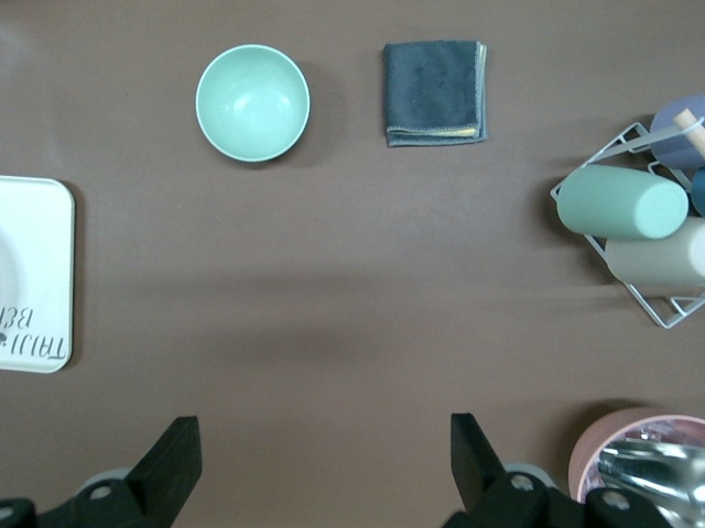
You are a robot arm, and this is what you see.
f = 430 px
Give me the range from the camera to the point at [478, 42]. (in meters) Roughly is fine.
Close to 0.52 m.
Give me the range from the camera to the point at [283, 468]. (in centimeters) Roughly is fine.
58 cm, roughly.
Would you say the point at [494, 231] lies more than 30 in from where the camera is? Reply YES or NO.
NO.
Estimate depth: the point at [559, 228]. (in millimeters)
That's 534 mm.
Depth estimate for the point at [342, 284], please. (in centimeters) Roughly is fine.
It's about 56 cm away.
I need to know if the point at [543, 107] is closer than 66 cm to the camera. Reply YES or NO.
YES.
